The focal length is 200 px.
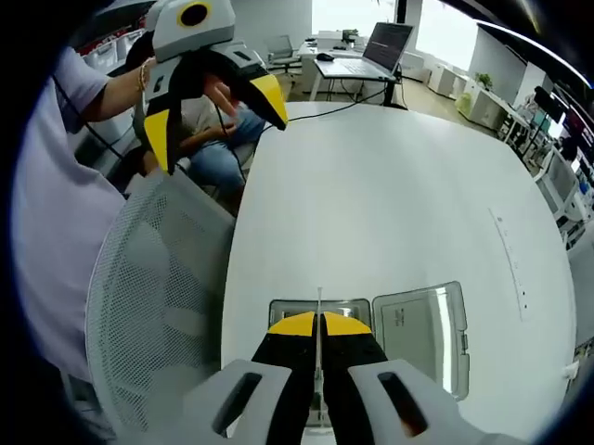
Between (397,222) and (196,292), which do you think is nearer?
(196,292)

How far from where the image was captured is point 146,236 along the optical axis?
18.4 cm

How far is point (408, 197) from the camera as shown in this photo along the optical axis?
1.151 feet

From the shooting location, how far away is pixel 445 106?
2570mm

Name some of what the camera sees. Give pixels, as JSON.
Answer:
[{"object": "mesh chair", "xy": [158, 278]}, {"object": "thin divider", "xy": [319, 301]}]

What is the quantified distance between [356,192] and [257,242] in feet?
0.652

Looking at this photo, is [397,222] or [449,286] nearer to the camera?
[449,286]

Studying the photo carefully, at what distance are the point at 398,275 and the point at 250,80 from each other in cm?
30.1

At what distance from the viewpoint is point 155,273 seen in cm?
18.8

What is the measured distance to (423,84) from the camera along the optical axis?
325.7 centimetres

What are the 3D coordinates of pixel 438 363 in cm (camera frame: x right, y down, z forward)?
(14.9, 16.2, 15.0)

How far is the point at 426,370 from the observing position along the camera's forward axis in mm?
152

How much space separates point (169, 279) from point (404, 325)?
11.98 inches

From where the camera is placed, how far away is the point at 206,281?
0.258 m

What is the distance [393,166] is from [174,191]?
0.421 metres

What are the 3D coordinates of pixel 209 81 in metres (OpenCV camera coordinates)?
(-0.106, -0.151, 0.141)

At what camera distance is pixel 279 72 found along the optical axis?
10.302 feet

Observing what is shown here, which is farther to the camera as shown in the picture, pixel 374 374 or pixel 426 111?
pixel 426 111
